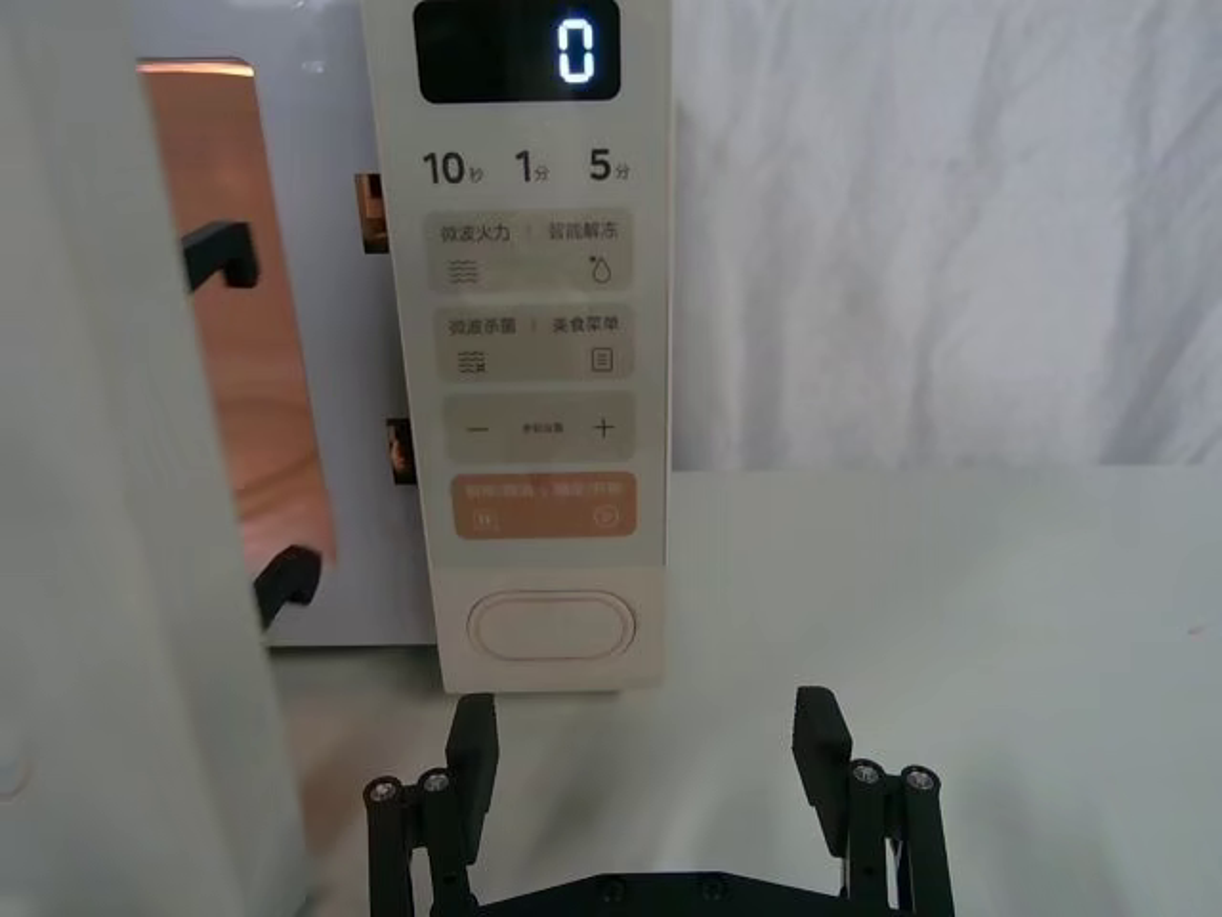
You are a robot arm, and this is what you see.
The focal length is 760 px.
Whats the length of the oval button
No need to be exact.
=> 58 mm
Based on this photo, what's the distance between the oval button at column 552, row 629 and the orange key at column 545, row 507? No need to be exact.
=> 47 mm
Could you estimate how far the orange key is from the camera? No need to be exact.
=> 244 mm
